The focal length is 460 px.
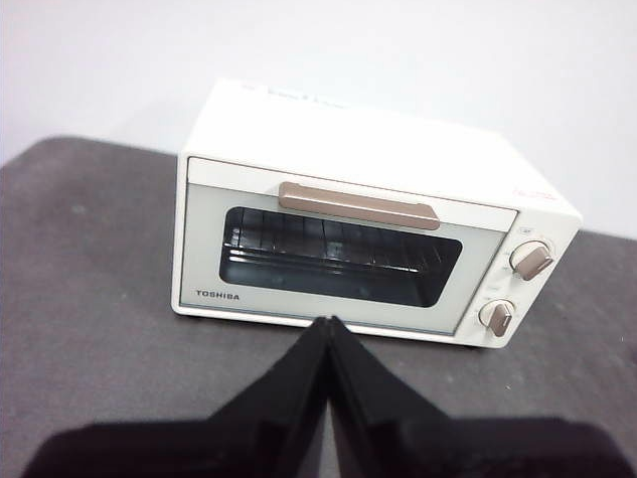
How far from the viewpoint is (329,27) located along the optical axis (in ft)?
2.243

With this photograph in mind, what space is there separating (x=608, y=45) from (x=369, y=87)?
1.215ft

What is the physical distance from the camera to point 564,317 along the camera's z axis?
62.8 centimetres

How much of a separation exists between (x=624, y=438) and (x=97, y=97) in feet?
2.758

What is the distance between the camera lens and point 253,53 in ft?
2.311

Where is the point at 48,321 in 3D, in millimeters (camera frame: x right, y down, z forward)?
(-259, 79, 446)

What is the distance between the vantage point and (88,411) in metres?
0.380

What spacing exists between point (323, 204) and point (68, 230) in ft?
1.200

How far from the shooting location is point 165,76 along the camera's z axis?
72.0 centimetres

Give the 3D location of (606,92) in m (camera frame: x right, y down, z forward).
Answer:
(0.468, -0.239, 0.738)

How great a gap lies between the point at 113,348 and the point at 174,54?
0.469 meters

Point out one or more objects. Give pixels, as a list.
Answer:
- oven (349, 250)

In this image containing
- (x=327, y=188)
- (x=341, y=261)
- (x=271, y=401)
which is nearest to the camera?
(x=271, y=401)

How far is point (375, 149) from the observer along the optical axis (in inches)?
17.17

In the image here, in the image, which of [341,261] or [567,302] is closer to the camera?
[341,261]

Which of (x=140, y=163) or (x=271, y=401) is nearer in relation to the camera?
(x=271, y=401)

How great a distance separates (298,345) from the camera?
110 mm

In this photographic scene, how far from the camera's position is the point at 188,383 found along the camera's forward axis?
42.0 centimetres
